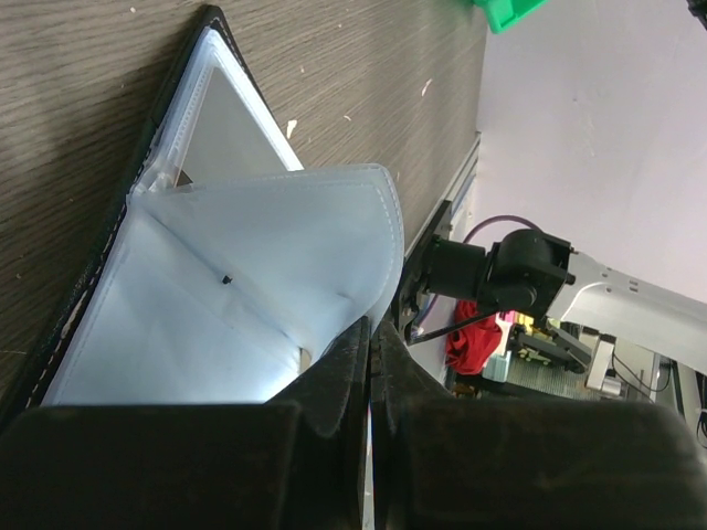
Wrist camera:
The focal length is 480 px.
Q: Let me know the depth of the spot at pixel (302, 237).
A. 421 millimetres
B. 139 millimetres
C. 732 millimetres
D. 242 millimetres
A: B.
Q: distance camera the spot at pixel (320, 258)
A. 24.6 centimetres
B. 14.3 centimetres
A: B.
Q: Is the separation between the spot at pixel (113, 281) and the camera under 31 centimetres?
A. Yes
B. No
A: A.
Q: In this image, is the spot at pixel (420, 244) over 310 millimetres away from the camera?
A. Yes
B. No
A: A.
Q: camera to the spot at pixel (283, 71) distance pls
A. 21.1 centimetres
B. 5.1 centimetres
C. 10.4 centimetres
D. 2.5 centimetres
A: A.
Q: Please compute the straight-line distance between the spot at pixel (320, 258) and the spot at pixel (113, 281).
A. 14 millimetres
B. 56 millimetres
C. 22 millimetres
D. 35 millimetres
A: B.
